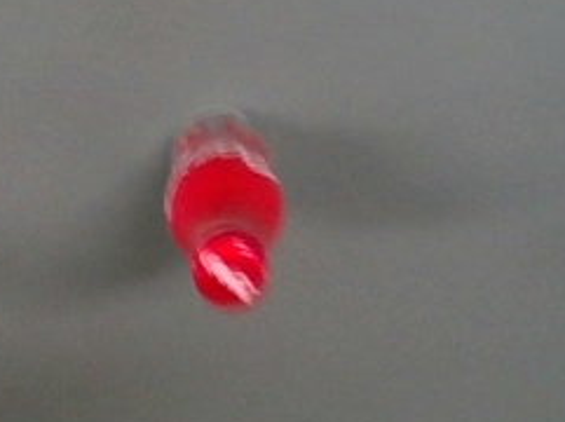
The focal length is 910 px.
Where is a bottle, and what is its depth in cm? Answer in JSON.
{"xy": [223, 205], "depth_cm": 35.5}
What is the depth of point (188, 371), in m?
0.526
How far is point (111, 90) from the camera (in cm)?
47.5
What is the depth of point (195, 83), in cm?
47.3
